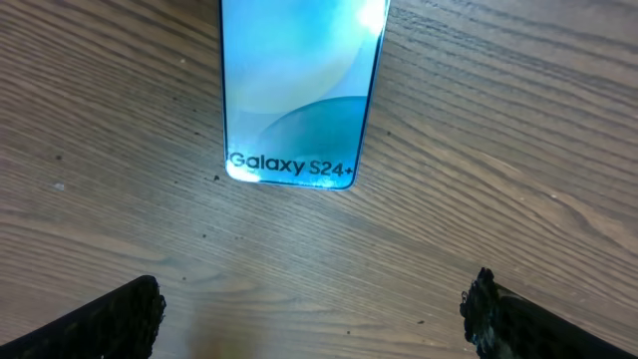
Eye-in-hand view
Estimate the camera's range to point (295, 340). Approximately 28.3 centimetres.
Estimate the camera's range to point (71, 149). Approximately 18.8 centimetres.
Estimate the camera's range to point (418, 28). Approximately 15.3 centimetres.
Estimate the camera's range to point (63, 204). Approximately 20.9 centimetres.
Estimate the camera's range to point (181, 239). Approximately 22.4 centimetres.
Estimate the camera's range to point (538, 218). Approximately 21.1 centimetres.
